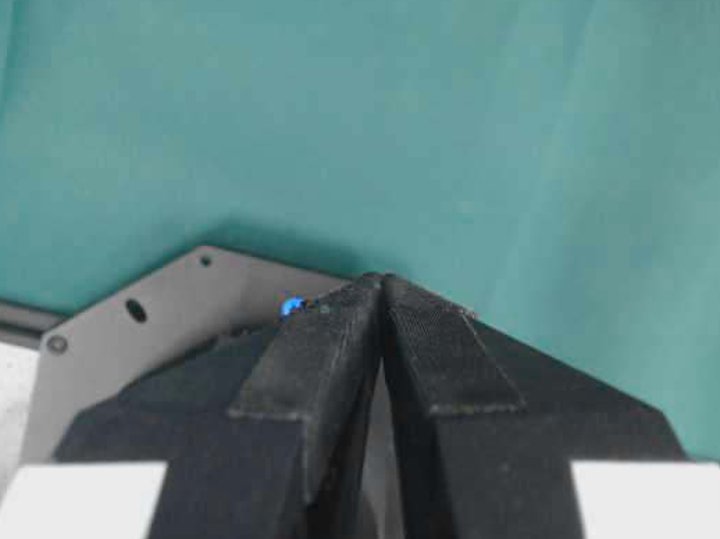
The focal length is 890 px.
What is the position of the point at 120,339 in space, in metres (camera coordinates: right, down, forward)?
(-0.123, 0.036, 0.456)

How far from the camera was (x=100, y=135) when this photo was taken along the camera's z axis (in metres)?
0.44

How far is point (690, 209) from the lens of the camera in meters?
0.47

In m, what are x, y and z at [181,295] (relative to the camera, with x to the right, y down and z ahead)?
(-0.091, 0.013, 0.451)

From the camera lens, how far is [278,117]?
1.454 ft

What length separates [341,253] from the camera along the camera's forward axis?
1.527ft

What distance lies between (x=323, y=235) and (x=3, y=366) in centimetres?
18.8

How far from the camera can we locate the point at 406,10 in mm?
432

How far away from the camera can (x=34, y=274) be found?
460 mm

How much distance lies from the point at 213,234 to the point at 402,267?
10.0 cm

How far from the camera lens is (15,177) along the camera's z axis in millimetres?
445

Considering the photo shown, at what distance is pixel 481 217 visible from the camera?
0.46m

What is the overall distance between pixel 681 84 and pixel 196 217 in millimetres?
258

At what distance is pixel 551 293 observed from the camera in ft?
1.57

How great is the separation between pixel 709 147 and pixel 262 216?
23.7 centimetres

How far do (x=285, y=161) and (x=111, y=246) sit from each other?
10.0 centimetres

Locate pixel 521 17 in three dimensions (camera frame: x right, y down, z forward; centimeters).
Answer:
(8.0, -12.5, 43.6)

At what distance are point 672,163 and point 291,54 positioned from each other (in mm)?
206
